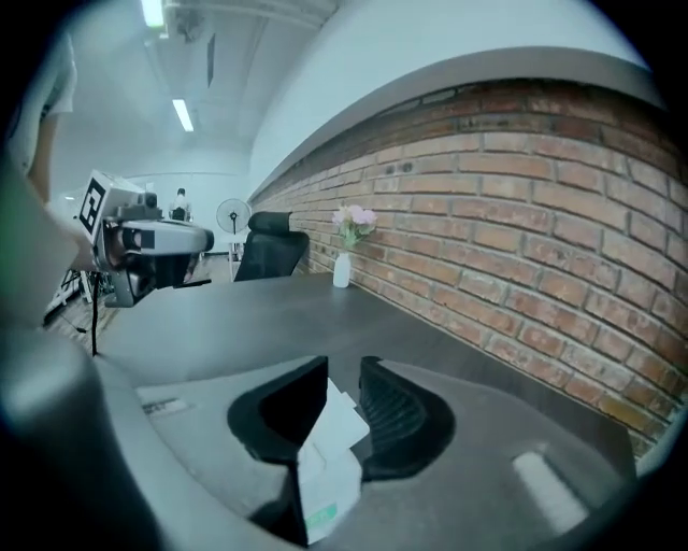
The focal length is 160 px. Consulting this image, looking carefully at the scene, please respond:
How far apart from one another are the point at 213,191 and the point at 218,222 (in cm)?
80.4

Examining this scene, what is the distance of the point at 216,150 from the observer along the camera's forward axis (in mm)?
2697

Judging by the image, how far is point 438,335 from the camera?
385mm

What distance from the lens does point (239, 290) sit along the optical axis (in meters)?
0.513

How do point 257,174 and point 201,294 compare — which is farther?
point 257,174

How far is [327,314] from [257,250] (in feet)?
2.894

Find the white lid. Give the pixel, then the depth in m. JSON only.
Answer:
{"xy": [338, 421], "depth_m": 0.176}

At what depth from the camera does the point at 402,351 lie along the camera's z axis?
32.4 cm

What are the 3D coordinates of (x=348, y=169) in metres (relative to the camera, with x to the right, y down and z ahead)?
(0.020, -0.490, 0.674)

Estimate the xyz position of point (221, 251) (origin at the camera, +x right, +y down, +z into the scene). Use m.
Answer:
(-3.218, -0.618, 3.631)

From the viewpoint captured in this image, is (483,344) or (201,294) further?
(201,294)

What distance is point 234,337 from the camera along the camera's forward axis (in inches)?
11.81

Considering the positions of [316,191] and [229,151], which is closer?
[316,191]

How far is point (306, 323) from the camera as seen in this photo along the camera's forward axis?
0.391m

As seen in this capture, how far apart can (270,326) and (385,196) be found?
54.7cm

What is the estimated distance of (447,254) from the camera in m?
0.390

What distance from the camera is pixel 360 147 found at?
59.6cm

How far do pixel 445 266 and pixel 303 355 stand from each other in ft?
1.345
